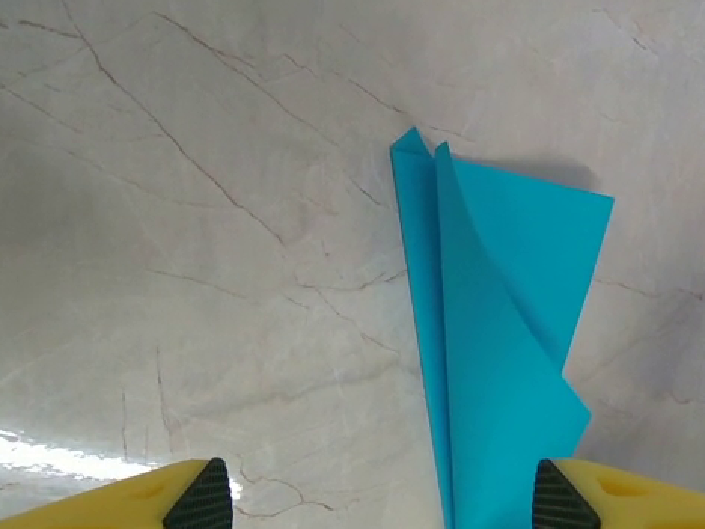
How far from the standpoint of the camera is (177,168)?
12.7 cm

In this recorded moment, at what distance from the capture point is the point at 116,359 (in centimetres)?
13.1

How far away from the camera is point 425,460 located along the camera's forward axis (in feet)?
0.63

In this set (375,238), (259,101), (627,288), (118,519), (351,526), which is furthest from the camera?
(627,288)

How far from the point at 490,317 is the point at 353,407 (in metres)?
0.05

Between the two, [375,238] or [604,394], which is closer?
[375,238]

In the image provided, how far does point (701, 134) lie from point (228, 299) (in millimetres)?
199

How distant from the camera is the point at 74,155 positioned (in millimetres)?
117

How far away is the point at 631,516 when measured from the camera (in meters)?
0.07

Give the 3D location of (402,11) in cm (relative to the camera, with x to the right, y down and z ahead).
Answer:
(1.3, -6.3, 14.6)

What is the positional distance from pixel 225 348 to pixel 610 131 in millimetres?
147

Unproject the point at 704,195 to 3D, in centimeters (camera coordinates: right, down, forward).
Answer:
(14.8, -2.9, 24.1)

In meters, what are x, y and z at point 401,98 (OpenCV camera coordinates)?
(0.013, -0.043, 0.152)

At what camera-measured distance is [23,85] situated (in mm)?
109

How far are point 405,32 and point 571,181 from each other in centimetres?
8.2

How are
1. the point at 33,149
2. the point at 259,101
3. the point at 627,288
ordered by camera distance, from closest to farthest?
the point at 33,149 → the point at 259,101 → the point at 627,288

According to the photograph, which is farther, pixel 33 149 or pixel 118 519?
pixel 33 149

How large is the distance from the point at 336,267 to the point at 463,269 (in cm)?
4.1

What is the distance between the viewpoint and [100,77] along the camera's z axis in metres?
0.12

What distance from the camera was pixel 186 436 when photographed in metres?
0.14

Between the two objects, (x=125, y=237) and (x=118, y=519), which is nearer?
(x=118, y=519)

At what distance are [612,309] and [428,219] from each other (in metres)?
0.10

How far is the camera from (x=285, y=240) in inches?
5.71
